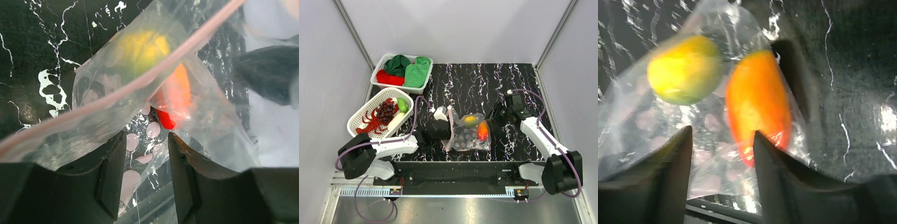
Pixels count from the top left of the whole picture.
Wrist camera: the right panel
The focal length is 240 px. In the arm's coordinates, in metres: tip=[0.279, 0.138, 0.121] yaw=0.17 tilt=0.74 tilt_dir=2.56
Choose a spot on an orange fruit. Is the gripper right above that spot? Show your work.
Orange fruit: pixel (758, 106)
Going straight down, the gripper lands at: (763, 101)
Gap right in the picture ≈ -0.003 m
Gap up in the picture ≈ -0.005 m
Picture right, in the arm's axes = (cos(yaw), sin(yaw)) = (cos(0.17), sin(0.17)) = (0.986, 0.169)
Picture up, in the arm's axes = (-sin(yaw), cos(yaw)) = (-0.169, 0.986)
Move = gap right * picture right + gap up * picture up = -0.003 * (0.986, 0.169) + (-0.005) * (-0.169, 0.986) = (-0.002, -0.005) m
Goal = tip + move = (0.279, 0.138) + (-0.002, -0.005) = (0.277, 0.133) m
Length of the move = sqrt((-0.002)^2 + (-0.005)^2) = 0.005 m
Lined up (within 0.02 m)? 0.005 < 0.02, so yes
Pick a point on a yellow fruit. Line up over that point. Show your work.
Yellow fruit: pixel (684, 70)
Going straight down, the gripper lands at: (763, 101)
Gap right in the picture ≈ -0.069 m
Gap up in the picture ≈ 0.020 m
Picture right, in the arm's axes = (cos(yaw), sin(yaw)) = (cos(0.17), sin(0.17)) = (0.986, 0.169)
Picture up, in the arm's axes = (-sin(yaw), cos(yaw)) = (-0.169, 0.986)
Move = gap right * picture right + gap up * picture up = -0.069 * (0.986, 0.169) + 0.020 * (-0.169, 0.986) = (-0.071, 0.008) m
Goal = tip + move = (0.279, 0.138) + (-0.071, 0.008) = (0.208, 0.146) m
Length of the move = sqrt((-0.071)^2 + 0.008^2) = 0.071 m
Lined up already (within 0.02 m)? 0.071 >= 0.02, so no
